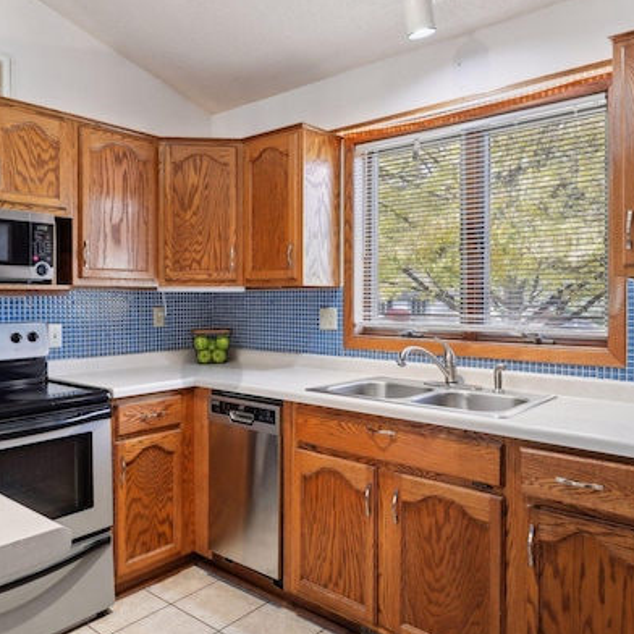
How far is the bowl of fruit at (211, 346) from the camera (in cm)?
325.6
